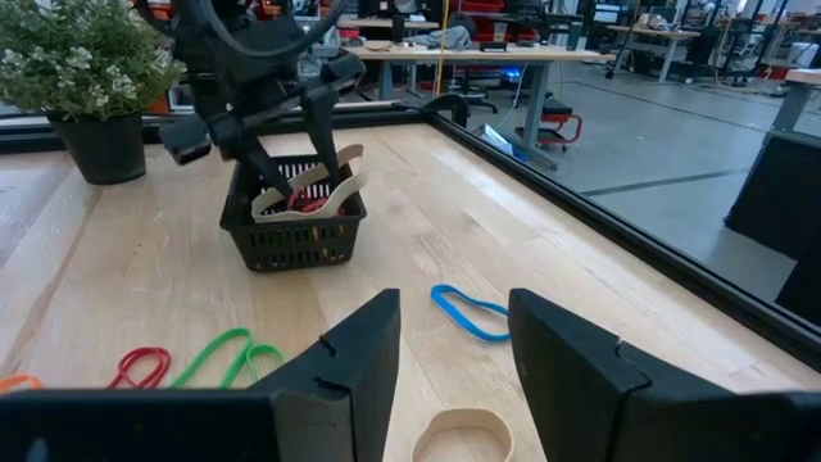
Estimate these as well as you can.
State the lateral offset of the bin @ (294, 230) with respect to the gripper tips.
10.5 cm left.
How far should I advance the hand so its fingertips are level with the bin @ (294, 230)?
Approximately 21.5 cm.
